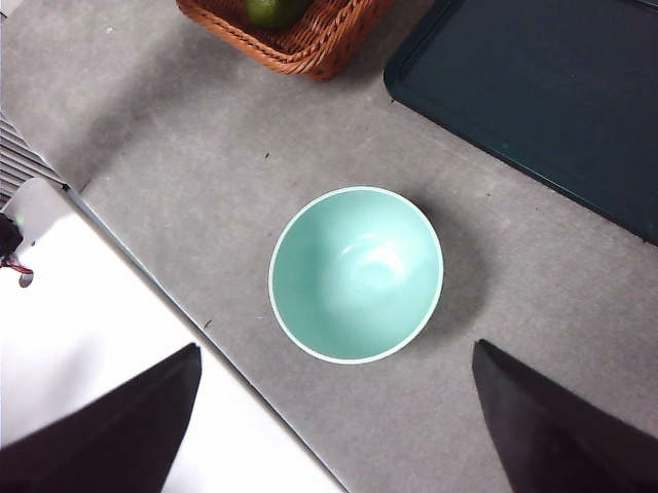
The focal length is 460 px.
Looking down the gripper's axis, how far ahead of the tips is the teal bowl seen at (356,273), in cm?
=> 22.1 centimeters
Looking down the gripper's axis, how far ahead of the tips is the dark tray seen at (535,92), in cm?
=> 26.7 centimeters
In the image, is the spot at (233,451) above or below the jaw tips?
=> below
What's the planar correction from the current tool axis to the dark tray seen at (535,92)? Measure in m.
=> 0.150 meters right; 0.052 meters up
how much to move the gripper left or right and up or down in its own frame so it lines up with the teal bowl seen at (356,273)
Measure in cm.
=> 1.4 centimeters right; 7.8 centimeters down
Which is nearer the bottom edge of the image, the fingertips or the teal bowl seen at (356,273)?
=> the fingertips
